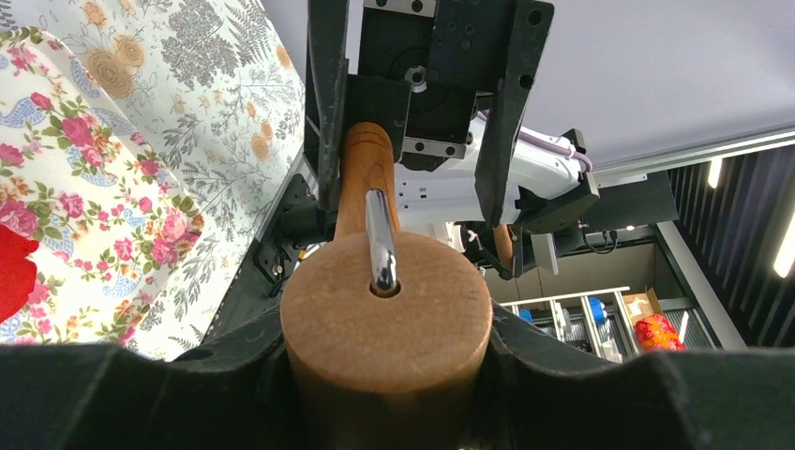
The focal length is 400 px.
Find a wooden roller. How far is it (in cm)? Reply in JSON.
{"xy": [384, 353], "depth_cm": 6.6}
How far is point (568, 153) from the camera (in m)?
0.468
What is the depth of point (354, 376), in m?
0.063
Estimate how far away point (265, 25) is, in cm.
66.5
